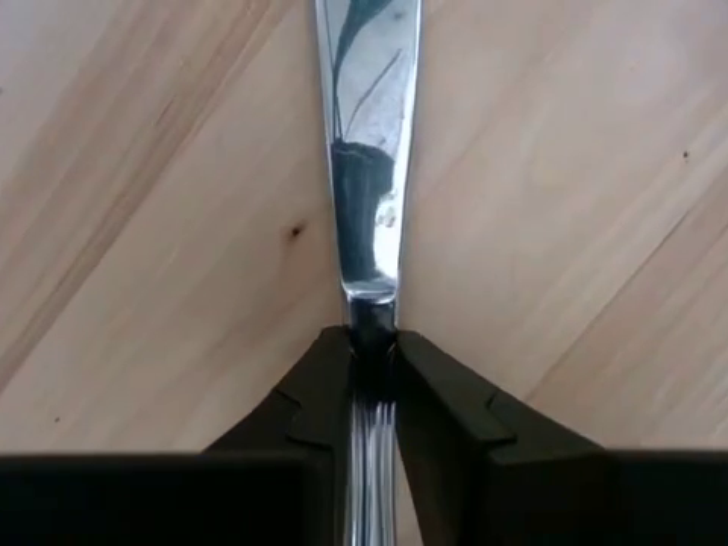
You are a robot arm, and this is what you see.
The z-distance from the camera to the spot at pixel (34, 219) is 9.9 cm.
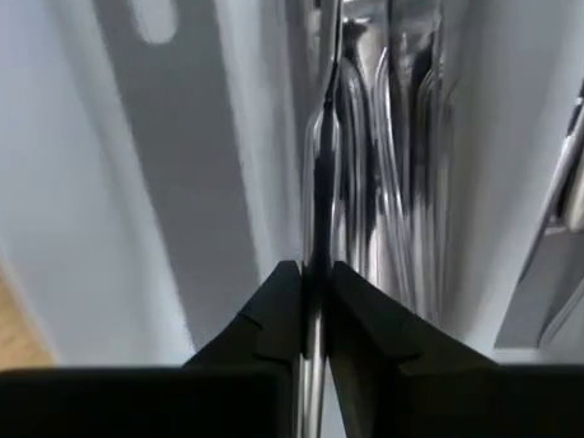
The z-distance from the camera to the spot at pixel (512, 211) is 12.1 cm.
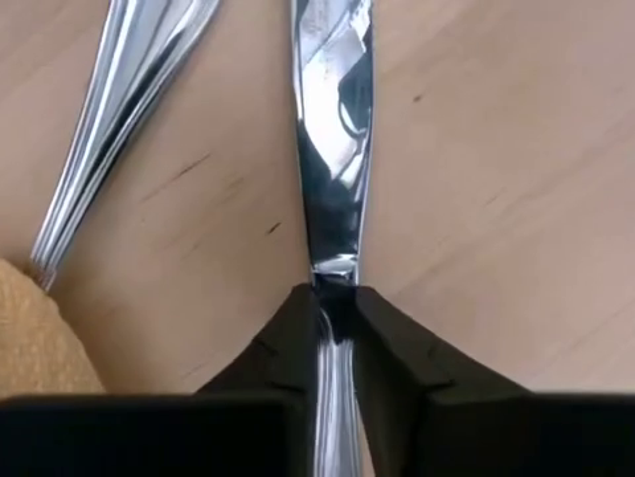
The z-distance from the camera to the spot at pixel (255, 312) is 10.4 cm.
